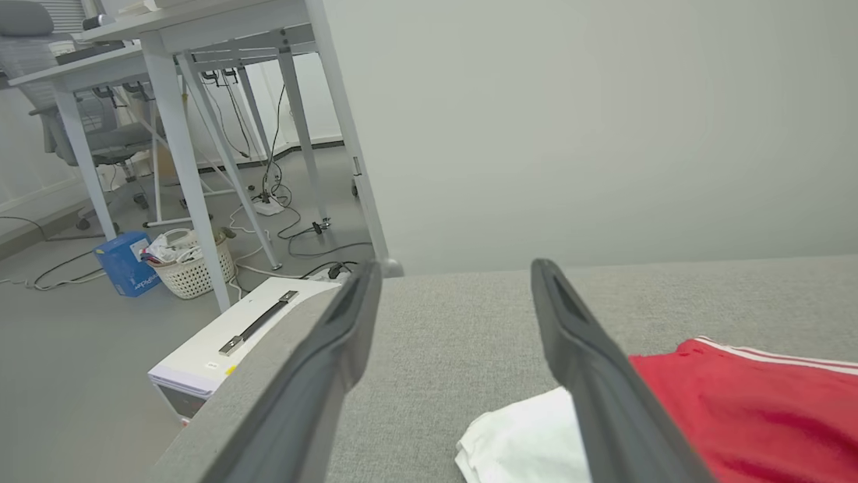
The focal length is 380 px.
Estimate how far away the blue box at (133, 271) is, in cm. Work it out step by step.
True size ~ 21.2 cm
Opposite edges: (117, 237), (144, 292)
Apparent size = sqrt((144 - 117)**2 + (292 - 237)**2) = 61 px
Distance from the camera = focal length * true size / apparent size = 380 * 21.2 / 61 = 132.1 cm
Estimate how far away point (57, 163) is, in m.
2.28
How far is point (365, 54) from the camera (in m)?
0.57
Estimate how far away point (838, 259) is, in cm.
37.5
